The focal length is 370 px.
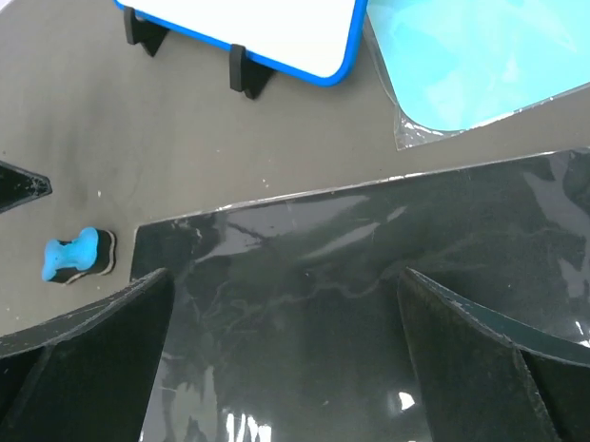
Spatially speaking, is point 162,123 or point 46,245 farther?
point 46,245

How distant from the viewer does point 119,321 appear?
0.102 metres

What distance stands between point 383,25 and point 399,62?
0.033m

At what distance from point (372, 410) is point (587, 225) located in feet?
0.452

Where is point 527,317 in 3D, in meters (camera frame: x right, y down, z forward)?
(0.109, 0.046, 0.173)

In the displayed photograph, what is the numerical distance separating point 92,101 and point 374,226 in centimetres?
33.5

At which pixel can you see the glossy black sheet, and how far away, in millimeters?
(285,308), 229 millimeters

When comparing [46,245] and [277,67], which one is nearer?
[277,67]

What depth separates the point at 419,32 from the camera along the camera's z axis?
0.236 m

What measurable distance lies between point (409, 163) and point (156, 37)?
0.279m

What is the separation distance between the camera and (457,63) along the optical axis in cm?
22.0

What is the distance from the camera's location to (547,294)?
171 mm

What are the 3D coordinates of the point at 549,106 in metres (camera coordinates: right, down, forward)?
(0.132, -0.059, 0.192)

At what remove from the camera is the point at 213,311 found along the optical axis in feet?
0.829

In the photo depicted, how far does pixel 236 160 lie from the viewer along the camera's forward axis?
28.0 cm

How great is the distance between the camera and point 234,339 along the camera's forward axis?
0.240 m

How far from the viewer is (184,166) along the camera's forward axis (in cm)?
30.3

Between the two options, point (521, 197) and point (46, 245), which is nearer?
point (521, 197)
